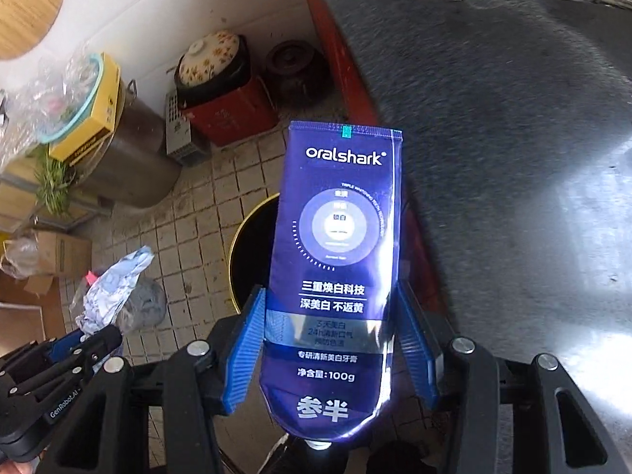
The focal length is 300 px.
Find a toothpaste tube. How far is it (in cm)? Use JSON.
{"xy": [325, 377], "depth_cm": 10.4}
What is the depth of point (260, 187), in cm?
98.4
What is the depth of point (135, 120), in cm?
76.9
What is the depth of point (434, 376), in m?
0.07
